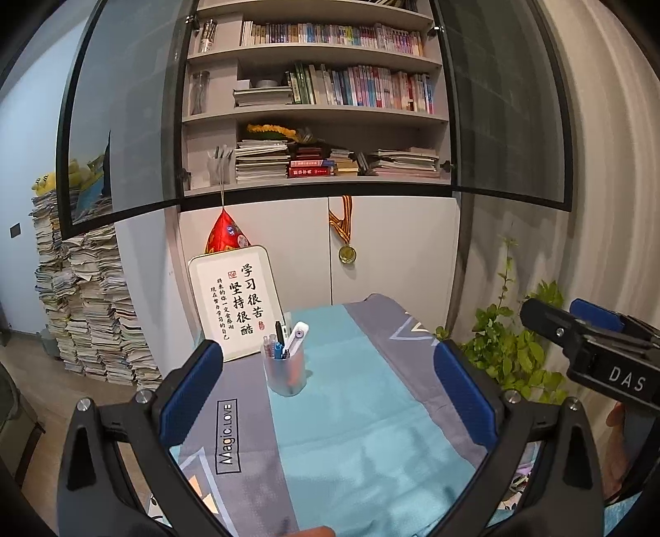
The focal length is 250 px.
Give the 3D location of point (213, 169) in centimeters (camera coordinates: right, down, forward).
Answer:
(-40.0, -33.8, 74.3)

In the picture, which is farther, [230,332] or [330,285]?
[330,285]

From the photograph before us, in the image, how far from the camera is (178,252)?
2.489 ft

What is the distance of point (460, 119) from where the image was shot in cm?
78.5

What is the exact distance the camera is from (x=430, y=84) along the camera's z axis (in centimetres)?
83.3

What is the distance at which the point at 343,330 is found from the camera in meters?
0.629

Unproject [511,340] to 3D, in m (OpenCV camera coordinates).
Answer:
(0.577, 0.225, 0.636)

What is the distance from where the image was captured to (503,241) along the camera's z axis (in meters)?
0.788

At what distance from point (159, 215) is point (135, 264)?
0.673 ft

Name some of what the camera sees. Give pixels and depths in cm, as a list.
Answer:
- translucent pen cup (286, 369): 39.9 cm
- white framed calligraphy sign (235, 301): 53.5 cm
- green plant (516, 347): 61.2 cm

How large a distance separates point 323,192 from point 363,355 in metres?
0.540

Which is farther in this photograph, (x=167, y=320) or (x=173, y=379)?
(x=167, y=320)

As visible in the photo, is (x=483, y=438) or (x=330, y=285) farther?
(x=330, y=285)

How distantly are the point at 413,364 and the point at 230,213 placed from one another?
0.687 meters

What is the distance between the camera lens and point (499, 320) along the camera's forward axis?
69.8 centimetres

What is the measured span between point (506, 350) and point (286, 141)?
103.2cm

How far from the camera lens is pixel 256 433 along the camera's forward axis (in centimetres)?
33.5

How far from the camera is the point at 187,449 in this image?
0.278m
